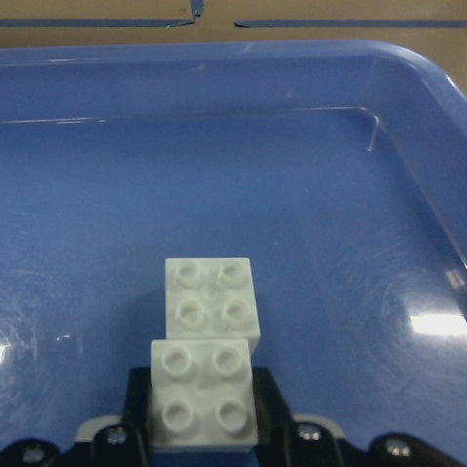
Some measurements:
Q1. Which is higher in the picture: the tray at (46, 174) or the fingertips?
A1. the tray at (46, 174)

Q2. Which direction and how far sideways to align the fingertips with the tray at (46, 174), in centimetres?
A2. left: 7.1 centimetres

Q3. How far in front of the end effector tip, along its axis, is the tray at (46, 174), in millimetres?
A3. 68 millimetres

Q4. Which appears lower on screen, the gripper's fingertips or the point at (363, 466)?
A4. the point at (363, 466)

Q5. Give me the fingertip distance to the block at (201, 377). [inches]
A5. 1.1 inches

